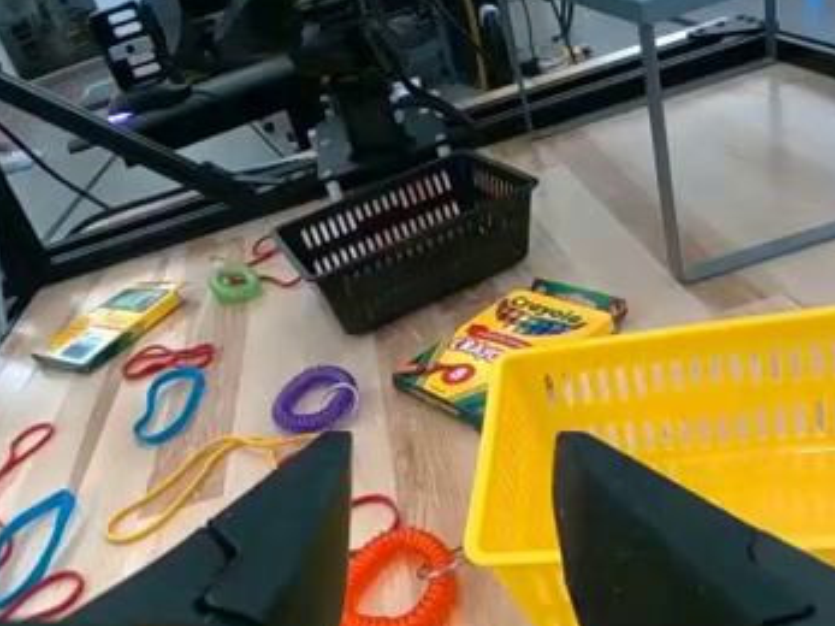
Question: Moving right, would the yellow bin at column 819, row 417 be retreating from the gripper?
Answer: yes

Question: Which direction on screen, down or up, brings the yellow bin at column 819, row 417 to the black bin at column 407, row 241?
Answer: up

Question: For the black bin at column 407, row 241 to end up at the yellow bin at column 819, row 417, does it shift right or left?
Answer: right

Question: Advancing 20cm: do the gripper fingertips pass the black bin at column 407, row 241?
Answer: no

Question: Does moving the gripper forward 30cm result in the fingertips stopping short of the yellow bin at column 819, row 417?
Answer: no

